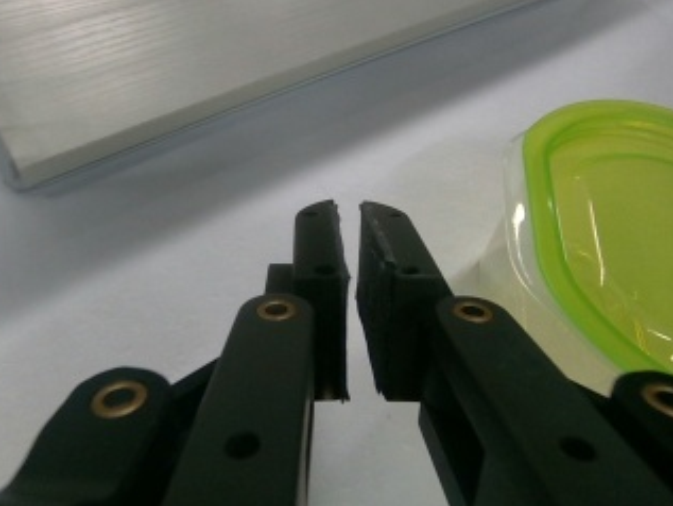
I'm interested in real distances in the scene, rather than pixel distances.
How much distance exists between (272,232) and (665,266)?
0.475 feet

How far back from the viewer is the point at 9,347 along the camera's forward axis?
13.1cm

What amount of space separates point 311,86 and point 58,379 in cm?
16.1

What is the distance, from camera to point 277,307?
0.08 m

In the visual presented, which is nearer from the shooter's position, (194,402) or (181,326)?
(194,402)

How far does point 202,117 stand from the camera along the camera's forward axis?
7.24 inches

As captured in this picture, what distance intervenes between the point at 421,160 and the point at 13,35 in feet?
0.57

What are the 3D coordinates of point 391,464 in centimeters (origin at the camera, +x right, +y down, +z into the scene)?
(1.6, 6.4, 14.0)

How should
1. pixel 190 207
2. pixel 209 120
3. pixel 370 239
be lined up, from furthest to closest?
pixel 209 120, pixel 190 207, pixel 370 239

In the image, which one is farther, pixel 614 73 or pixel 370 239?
pixel 614 73

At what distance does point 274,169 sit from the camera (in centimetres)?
18.7

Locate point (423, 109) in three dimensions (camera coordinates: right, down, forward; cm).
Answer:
(4.2, -7.0, 22.5)

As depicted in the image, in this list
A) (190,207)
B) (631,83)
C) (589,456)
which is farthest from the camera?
(631,83)

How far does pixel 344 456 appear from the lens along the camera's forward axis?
0.452 feet

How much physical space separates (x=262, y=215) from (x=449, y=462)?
0.12 metres

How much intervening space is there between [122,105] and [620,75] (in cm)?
27.0

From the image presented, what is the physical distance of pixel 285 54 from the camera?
0.662 feet

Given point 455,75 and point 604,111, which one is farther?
point 455,75

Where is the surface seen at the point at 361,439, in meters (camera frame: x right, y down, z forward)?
(0.008, 0.057, 0.141)

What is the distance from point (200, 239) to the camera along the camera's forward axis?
0.535 feet

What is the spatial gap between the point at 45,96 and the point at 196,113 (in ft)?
0.18

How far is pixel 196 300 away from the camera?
0.15 meters

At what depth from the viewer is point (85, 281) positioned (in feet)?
0.48
